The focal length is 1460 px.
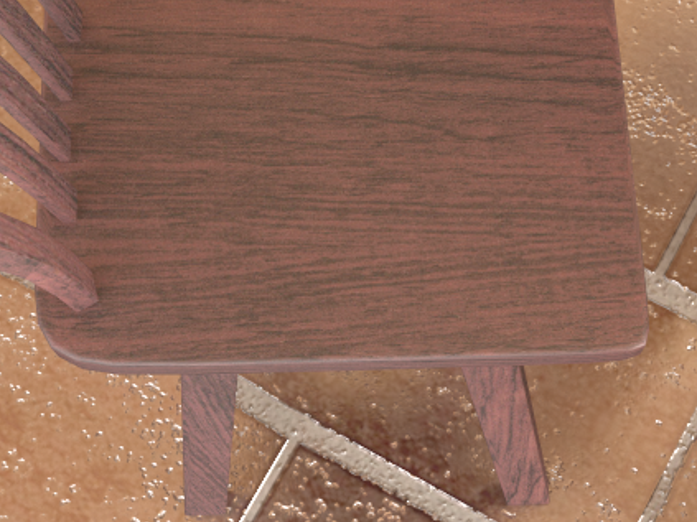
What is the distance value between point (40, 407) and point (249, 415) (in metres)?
0.27

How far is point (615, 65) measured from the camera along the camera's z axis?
1.06 metres

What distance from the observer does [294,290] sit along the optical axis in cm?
102

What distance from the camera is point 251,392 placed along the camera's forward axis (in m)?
1.87

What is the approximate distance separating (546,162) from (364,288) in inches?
6.2

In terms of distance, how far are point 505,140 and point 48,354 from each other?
101cm

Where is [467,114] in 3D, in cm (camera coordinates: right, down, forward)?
(8, -11, 105)

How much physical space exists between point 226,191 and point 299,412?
855mm

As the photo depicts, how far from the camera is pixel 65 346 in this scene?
3.31 feet

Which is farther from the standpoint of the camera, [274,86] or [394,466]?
[394,466]

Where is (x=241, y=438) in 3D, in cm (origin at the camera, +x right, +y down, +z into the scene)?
(-14, 23, 185)

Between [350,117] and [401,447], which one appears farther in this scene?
[401,447]

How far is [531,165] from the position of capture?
3.41 feet

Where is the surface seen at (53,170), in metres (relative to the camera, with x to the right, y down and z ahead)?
(-0.20, -0.06, 1.00)

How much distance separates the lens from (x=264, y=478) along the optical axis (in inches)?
72.3

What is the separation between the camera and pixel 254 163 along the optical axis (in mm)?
1047

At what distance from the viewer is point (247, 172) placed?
1046 mm

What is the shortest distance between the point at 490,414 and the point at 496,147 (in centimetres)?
46

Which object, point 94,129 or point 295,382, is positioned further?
point 295,382

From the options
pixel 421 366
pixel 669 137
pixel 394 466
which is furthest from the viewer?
pixel 669 137

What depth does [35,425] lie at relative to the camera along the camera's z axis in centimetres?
187

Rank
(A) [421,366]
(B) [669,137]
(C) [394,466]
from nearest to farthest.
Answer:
(A) [421,366] → (C) [394,466] → (B) [669,137]

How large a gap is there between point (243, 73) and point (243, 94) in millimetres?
17
